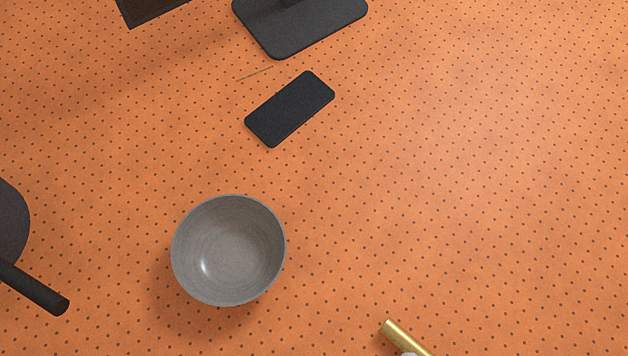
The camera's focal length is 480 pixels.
(1) What's the distance to the phone @ [289, 108] from the camera position? Measure in inches. Answer in a sentence.
Solution: In this image, the depth of the phone @ [289, 108] is roughly 31.9 in.
(2) Please report the distance between the lens and point [180, 127]. Measure in inches. Answer in a sentence.
Solution: The distance between the lens and point [180, 127] is 31.6 in.
(3) Depth reading at point [284, 244]? Measure in inches. Answer in a sentence.
Solution: Point [284, 244] lies at roughly 26.5 in from the camera.
(4) Report the depth value at the bowl @ [228, 250]. Measure in inches. Answer in a sentence.
Solution: The scene depth at the bowl @ [228, 250] is 28.1 in.
(5) What depth does the camera see point [218, 262] at? Measure in inches. Answer in a sentence.
Solution: In this image, the depth of point [218, 262] is roughly 27.8 in.
(6) What's the spatial distance between the phone @ [289, 108] and the bowl @ [228, 250]? Measure in inches. Answer in a sentence.
Solution: As the crow flies, the phone @ [289, 108] to the bowl @ [228, 250] is 10.2 in.
(7) How far is point [136, 139] from where the picture was taken? Measure in inches. Answer in a sentence.
Solution: Measured from the camera, point [136, 139] is 31.2 in away.
